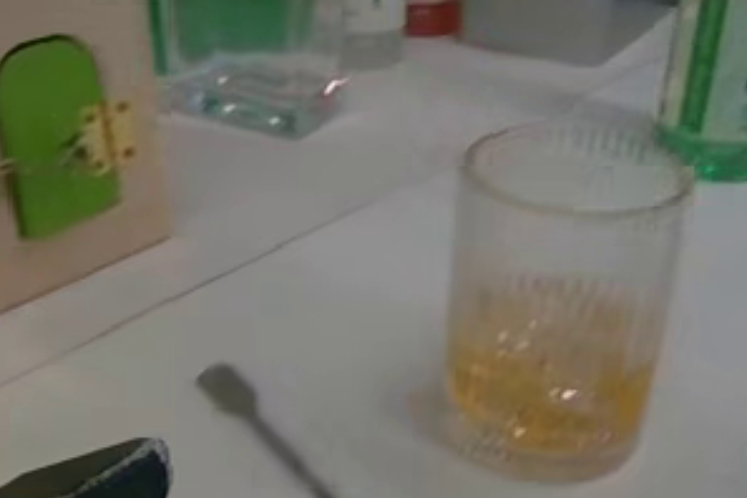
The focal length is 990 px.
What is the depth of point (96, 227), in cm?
41.2
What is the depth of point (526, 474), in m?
0.318
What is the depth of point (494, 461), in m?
0.320
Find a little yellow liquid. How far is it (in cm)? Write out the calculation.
Position in the image: (552, 393)
Edges: (449, 371), (652, 384)
Size in the image = sqrt((652 - 449)^2 + (384 - 371)^2) = 203 px
Actual size ≈ 6.5 cm
Depth = focal length * actual size / size in the image = 990 * 6.5 / 203 = 31.7 cm
